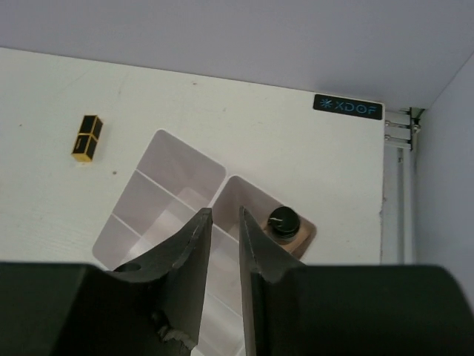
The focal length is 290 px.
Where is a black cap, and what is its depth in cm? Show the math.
Position in the image: (284, 220)
Edges: (273, 211), (295, 233)
Size in the image = sqrt((295 - 273)^2 + (233 - 211)^2) = 31 px
Real size: about 2.1 cm
Distance from the camera = focal length * real size / size in the image = 290 * 2.1 / 31 = 19.6 cm
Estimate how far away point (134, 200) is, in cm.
33.0
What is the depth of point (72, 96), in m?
0.512
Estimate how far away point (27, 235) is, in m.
0.401
